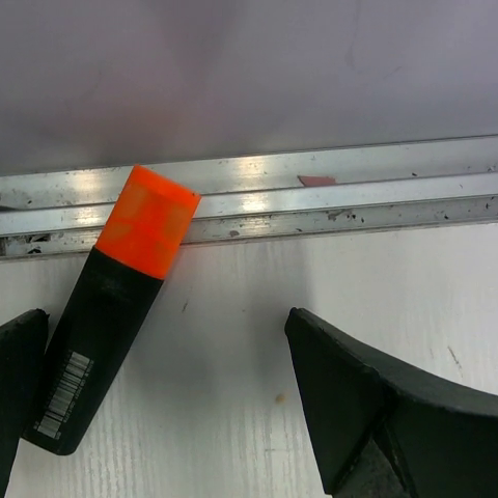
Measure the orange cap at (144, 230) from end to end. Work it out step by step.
Actual span: about 3.2 cm
Edge pixels: (127, 265), (170, 180)
Span in pixels = sqrt((170 - 127)^2 + (265 - 180)^2) = 95 px
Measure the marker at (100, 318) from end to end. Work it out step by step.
Actual span: about 10.4 cm
Edge pixels: (37, 445), (169, 181)
Span in pixels = sqrt((169 - 37)^2 + (445 - 181)^2) = 295 px
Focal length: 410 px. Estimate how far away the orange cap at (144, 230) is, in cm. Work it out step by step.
Distance = focal length * actual span / span in pixels = 410 * 3.2 / 95 = 13.8 cm
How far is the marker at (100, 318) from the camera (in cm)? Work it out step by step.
Distance = focal length * actual span / span in pixels = 410 * 10.4 / 295 = 14.5 cm
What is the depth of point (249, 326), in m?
0.152
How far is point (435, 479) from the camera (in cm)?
6.4
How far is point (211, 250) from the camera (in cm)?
15.1
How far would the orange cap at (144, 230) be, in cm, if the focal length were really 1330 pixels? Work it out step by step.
Distance = focal length * actual span / span in pixels = 1330 * 3.2 / 95 = 44.8 cm
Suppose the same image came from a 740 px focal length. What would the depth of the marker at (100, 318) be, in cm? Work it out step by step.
Distance = focal length * actual span / span in pixels = 740 * 10.4 / 295 = 26.1 cm
